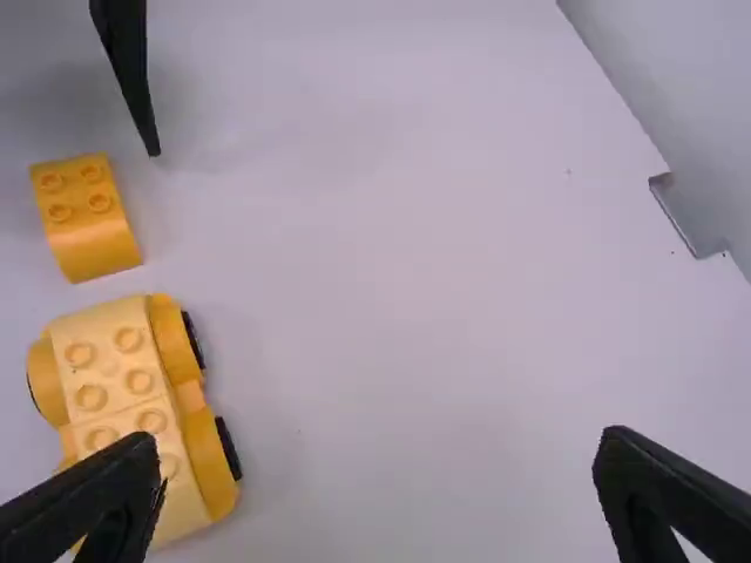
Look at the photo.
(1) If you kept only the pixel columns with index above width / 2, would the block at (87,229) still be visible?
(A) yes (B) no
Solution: B
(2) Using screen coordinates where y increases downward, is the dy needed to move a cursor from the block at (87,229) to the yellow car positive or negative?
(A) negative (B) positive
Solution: B
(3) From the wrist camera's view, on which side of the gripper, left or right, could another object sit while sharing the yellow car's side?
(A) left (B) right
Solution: A
